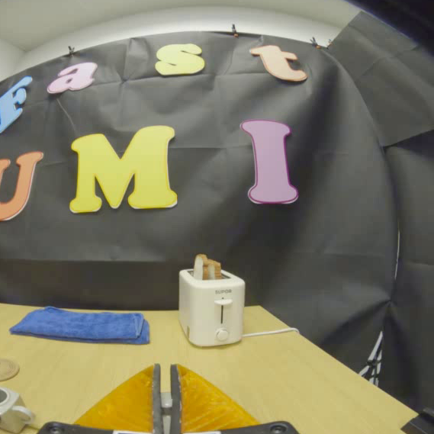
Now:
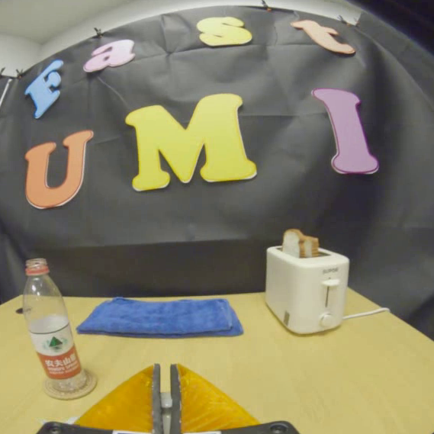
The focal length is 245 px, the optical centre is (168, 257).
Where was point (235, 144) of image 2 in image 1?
[161, 175]
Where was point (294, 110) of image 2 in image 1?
[221, 143]
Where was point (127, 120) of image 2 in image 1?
[73, 146]
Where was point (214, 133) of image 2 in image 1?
[144, 163]
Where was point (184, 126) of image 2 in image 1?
[119, 155]
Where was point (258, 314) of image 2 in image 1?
[169, 328]
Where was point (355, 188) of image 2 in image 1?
[273, 216]
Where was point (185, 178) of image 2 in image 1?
[115, 204]
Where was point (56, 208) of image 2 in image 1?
[3, 222]
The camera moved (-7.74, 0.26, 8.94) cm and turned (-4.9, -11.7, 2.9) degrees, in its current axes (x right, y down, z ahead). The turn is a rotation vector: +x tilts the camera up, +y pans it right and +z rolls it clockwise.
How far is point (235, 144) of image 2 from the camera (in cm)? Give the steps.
Match in image 1: (161, 175)
Lens distortion: too large to triangulate
Depth ≈ 59.9 cm
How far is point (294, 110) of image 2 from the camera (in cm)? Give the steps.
Match in image 1: (221, 143)
Lens distortion: too large to triangulate
Depth ≈ 50.7 cm
